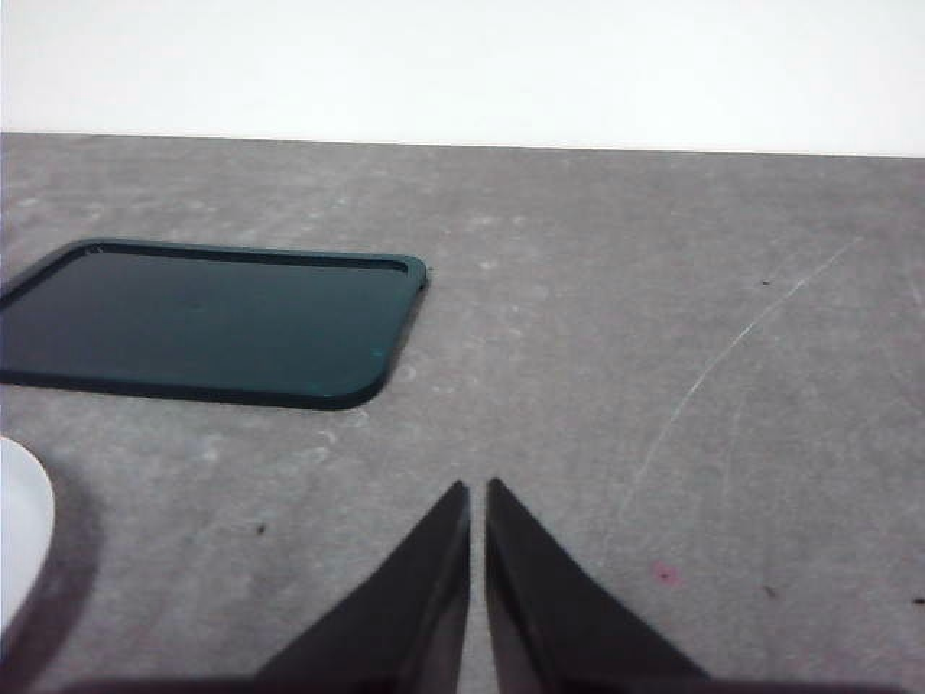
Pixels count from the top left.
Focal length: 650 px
i need the depth for the pale round plate at pixel (x=26, y=498)
Give it in centimeters. No need to be exact.
About 27 cm
Side of the pale round plate at pixel (x=26, y=498) with respect to the end effector: left or right?
Left
